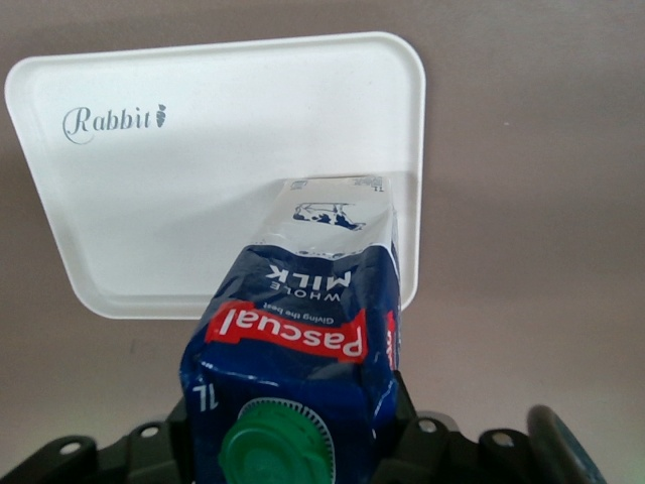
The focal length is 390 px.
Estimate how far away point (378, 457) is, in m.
0.108
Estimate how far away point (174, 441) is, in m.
0.112
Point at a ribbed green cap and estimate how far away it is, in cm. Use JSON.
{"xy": [274, 446], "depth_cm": 10.2}
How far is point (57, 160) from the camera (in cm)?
29.5
